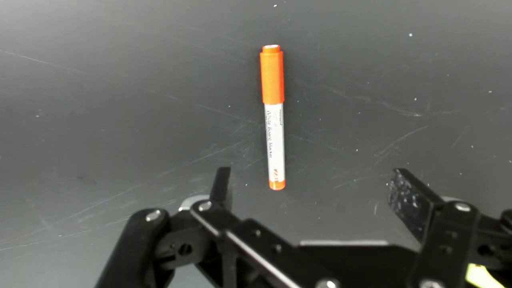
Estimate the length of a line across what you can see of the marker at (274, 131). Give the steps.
Real size ~ 14.3 cm
Edge pixels: (270, 44), (277, 190)
Size in the image = sqrt((277 - 270)**2 + (190 - 44)**2) = 146 px
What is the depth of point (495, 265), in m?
0.11
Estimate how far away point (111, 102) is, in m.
0.28
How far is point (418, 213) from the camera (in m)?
0.13
